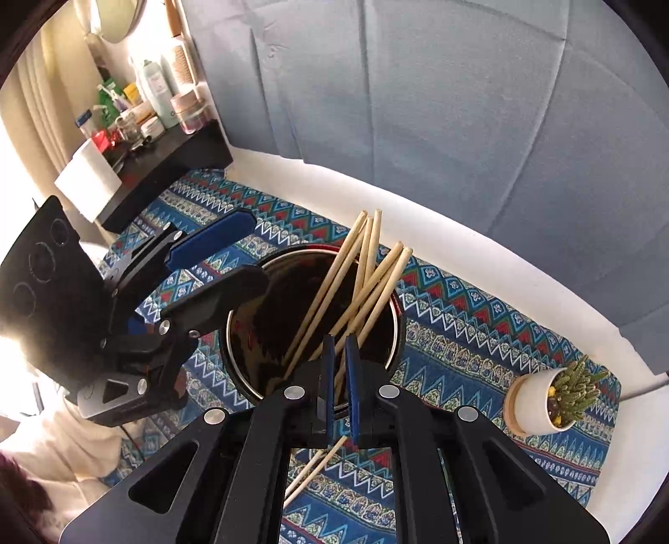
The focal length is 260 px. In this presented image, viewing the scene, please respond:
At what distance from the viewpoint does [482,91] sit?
177 mm

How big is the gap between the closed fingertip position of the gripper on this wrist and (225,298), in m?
0.061

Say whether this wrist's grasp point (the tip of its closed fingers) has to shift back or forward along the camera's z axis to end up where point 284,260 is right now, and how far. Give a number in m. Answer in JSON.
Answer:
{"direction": "forward", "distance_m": 0.032}

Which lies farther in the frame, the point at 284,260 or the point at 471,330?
the point at 471,330

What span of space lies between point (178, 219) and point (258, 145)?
226 millimetres

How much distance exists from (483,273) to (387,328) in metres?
0.289

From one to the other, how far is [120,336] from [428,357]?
289 millimetres

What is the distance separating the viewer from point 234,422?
0.224ft

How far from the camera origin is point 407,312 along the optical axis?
0.984 ft

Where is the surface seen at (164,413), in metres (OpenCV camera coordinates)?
(-0.223, 0.179, 0.252)

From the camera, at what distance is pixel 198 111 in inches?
16.84

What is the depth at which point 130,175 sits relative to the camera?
419 mm

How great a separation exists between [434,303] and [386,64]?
0.294 meters

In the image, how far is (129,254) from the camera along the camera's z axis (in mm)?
140

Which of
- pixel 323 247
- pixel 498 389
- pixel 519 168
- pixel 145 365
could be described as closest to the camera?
pixel 145 365

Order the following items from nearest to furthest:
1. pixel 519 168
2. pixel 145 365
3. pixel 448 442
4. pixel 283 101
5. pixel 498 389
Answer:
pixel 448 442 < pixel 145 365 < pixel 519 168 < pixel 498 389 < pixel 283 101

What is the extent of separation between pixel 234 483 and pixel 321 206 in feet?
1.683

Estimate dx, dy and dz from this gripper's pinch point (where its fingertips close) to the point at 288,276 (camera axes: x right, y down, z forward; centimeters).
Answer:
(-3.1, -3.8, 4.2)

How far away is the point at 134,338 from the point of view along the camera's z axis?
0.297ft

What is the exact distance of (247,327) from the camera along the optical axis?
16.0 centimetres

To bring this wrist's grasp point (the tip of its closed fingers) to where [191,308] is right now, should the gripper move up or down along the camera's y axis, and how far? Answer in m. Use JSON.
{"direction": "up", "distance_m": 0.024}

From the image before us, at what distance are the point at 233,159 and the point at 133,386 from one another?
62.3cm

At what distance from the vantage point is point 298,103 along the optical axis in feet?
1.089

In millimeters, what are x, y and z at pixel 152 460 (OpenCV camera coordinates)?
(-49, 49, 43)

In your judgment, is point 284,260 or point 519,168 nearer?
point 284,260

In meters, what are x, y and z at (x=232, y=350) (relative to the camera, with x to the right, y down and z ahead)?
(-0.057, 0.041, 0.135)

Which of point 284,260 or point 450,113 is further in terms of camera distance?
point 450,113
